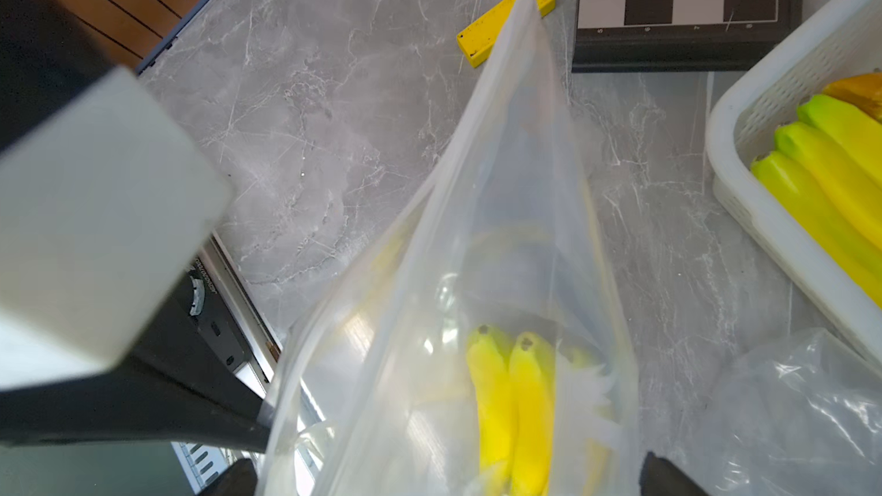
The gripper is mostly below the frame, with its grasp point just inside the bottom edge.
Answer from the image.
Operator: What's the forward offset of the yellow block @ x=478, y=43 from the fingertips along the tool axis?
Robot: I'd say 34.7 cm.
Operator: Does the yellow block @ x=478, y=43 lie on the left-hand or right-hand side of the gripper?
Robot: Right, I think.
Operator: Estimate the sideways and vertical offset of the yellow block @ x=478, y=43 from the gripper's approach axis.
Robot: You'd move 2.3 cm right and 9.4 cm up.
